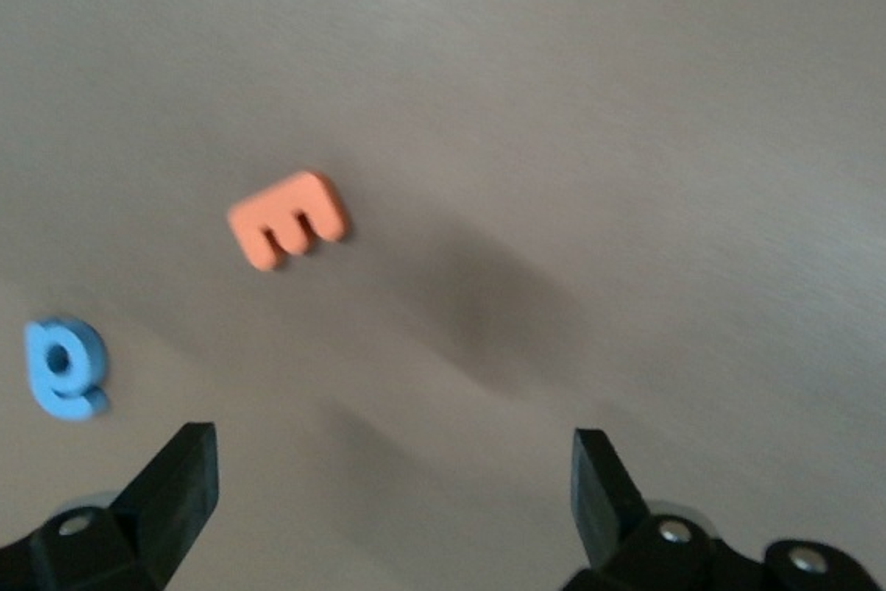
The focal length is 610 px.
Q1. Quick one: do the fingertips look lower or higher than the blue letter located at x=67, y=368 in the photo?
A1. The fingertips are lower in the photo.

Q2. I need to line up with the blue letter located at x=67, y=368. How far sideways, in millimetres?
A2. Roughly 116 millimetres left.

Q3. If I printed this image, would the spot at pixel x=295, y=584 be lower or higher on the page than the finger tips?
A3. The spot at pixel x=295, y=584 is lower in the image.

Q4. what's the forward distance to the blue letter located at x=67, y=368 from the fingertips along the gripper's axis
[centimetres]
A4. The blue letter located at x=67, y=368: 4.4 centimetres.

